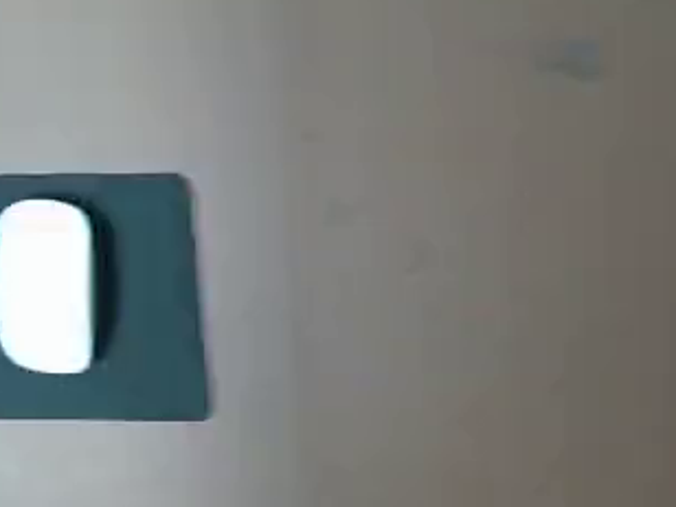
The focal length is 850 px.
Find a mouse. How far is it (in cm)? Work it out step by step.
Position in the image: (42, 284)
Opposite edges: (42, 200), (42, 372)
Size in the image = 372 - 200 = 172 px
True size ≈ 11.1 cm
Depth = focal length · true size / size in the image = 850 · 11.1 / 172 = 54.9 cm
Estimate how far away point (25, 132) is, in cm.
52.8
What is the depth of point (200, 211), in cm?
53.5
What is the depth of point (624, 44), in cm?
49.8
